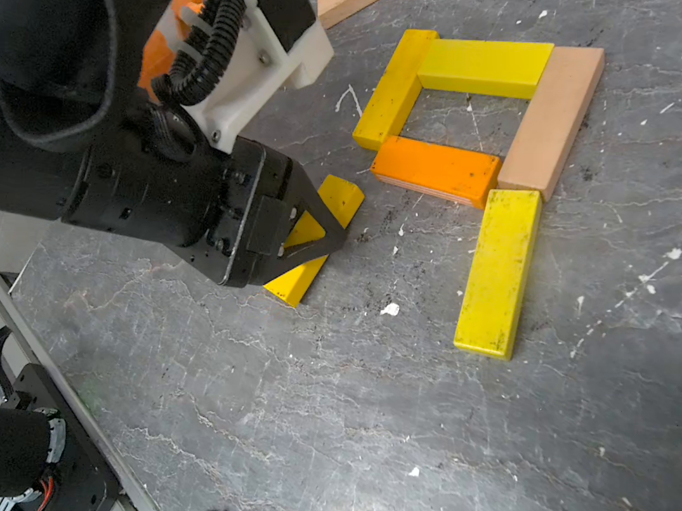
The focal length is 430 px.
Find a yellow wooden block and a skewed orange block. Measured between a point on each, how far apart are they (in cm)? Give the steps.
Yellow wooden block: at (495, 68), depth ≈ 27.9 cm
Skewed orange block: at (452, 174), depth ≈ 26.9 cm
Difference across the image ≈ 7.3 cm
Depth difference = 27.9 - 26.9 = 1.0 cm
Distance = √(difference across the image² + depth difference²) = √(7.3² + 1.0²) = 7.4 cm
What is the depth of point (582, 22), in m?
0.280
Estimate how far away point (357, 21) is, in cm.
38.2
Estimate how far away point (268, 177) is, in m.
0.212
